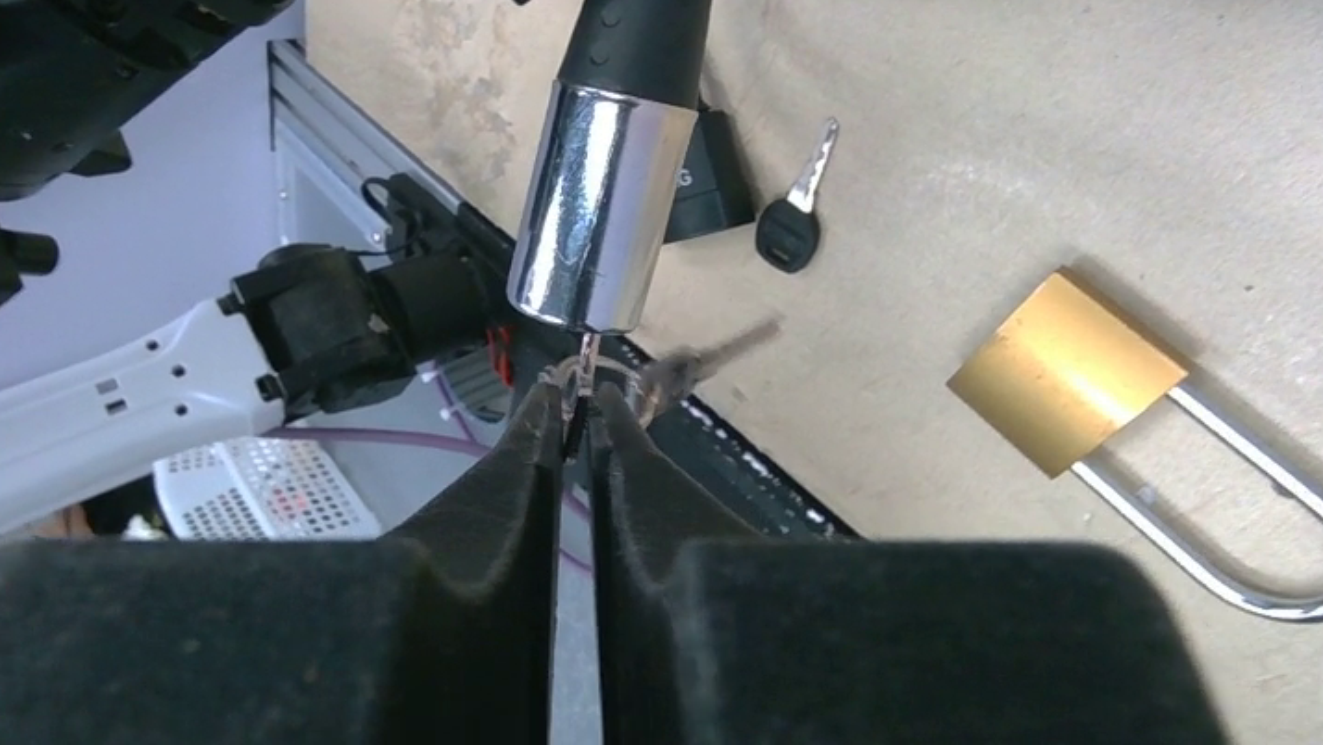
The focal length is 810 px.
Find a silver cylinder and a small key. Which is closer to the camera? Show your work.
Silver cylinder: at (616, 138), depth ≈ 13.1 cm
Small key: at (790, 227), depth ≈ 31.9 cm
Comparison: 13.1 < 31.9
Closer to the camera: silver cylinder
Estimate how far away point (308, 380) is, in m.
0.395
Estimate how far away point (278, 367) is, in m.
0.396
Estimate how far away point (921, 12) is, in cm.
26.0
